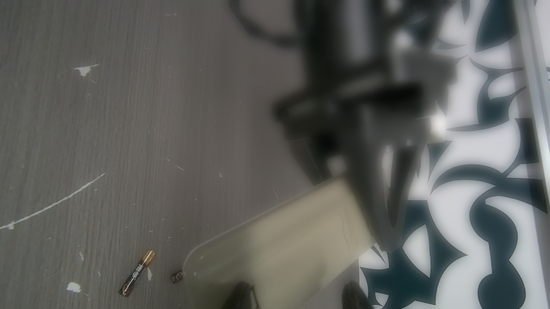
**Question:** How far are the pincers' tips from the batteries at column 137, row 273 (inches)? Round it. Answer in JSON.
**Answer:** {"result_in": 9}

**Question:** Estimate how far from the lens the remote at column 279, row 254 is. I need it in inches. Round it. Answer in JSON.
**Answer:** {"result_in": 4}

